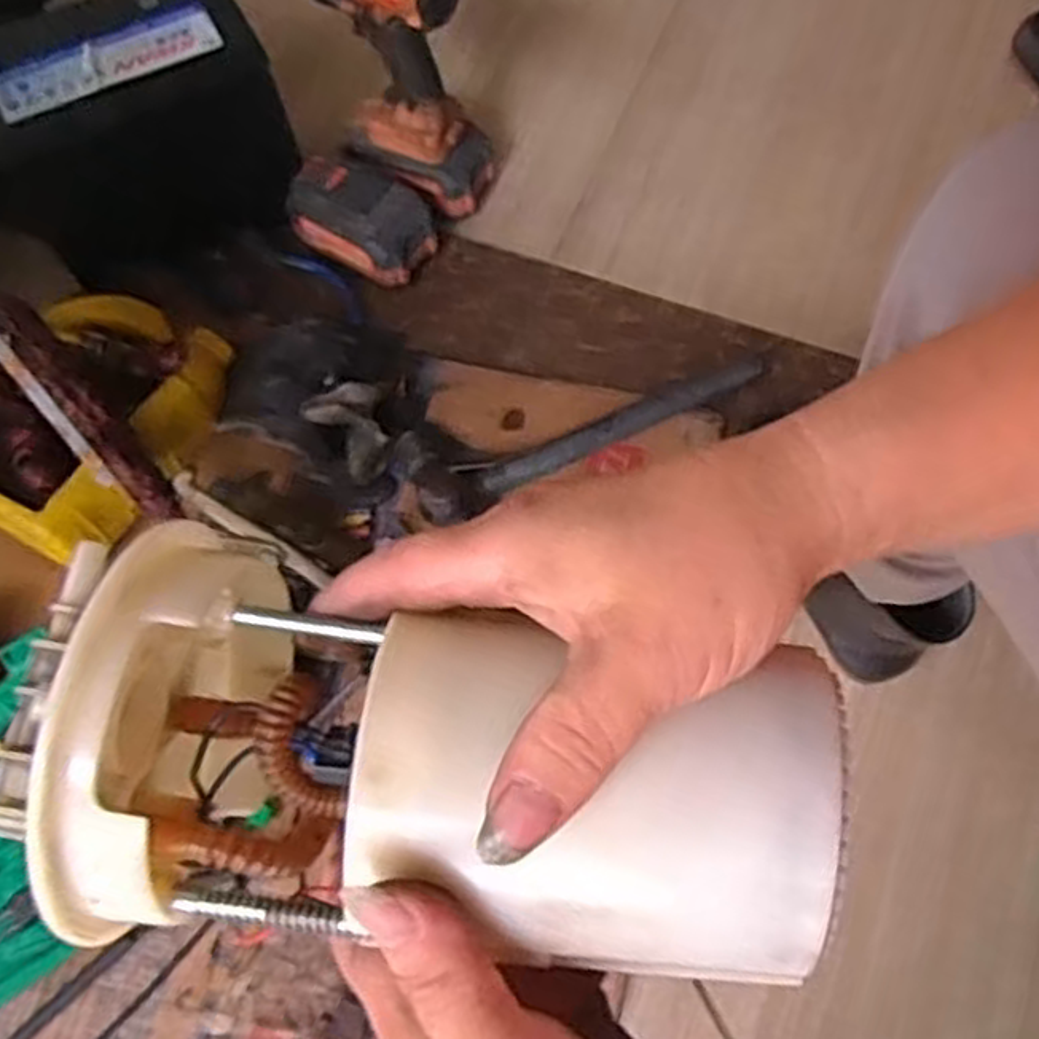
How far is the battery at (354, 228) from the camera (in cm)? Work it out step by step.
Edge pixels: (294, 177), (431, 257)
Real size ~ 15.1 cm
Size in the image = sqrt((431 - 294)**2 + (257 - 177)**2) = 159 px
Focal length ~ 1030 px
Depth = focal length * real size / size in the image = 1030 * 15.1 / 159 = 97.8 cm
